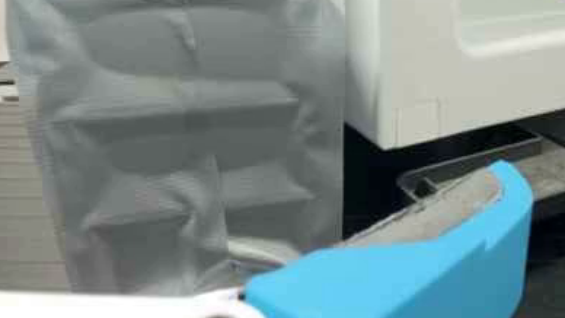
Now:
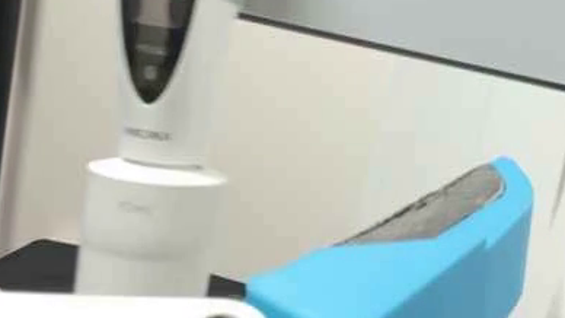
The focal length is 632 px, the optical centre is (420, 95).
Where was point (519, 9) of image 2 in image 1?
out of view
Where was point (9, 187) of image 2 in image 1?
out of view
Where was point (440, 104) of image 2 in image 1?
out of view
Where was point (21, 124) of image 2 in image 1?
out of view
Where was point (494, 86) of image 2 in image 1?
out of view
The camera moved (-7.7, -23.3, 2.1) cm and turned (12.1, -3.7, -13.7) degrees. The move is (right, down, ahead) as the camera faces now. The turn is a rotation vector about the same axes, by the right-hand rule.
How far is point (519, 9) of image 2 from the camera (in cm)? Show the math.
In image 1: out of view, so can't triangulate
Estimated depth ≈ 19.9 cm
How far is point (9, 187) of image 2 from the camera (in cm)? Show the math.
In image 1: out of view, so can't triangulate
Estimated depth ≈ 94.6 cm
